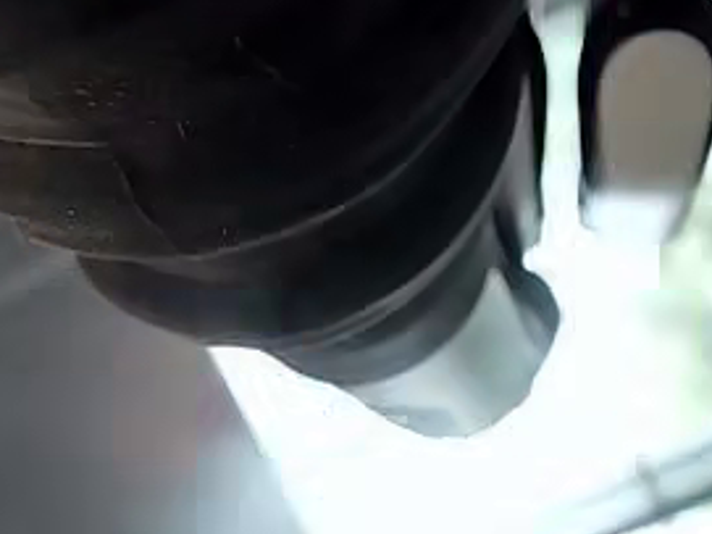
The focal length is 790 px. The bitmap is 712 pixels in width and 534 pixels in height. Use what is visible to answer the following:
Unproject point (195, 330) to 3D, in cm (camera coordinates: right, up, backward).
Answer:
(-1.7, -0.7, -9.3)

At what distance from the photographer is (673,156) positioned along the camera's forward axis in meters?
0.098

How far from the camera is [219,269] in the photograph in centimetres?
7.8

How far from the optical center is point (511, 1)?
0.216ft

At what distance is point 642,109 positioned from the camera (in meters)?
0.093

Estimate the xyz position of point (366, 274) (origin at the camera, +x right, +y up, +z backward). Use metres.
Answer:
(0.001, -0.001, -0.080)

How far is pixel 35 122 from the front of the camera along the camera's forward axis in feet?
0.201

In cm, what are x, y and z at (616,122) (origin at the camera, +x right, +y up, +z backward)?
(3.2, 1.8, -9.4)

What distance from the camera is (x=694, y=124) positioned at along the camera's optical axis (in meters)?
0.095

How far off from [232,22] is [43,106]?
0.050 ft

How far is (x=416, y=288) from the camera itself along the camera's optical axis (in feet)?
0.287

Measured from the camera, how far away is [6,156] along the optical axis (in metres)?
0.068

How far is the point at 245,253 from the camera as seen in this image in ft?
0.237
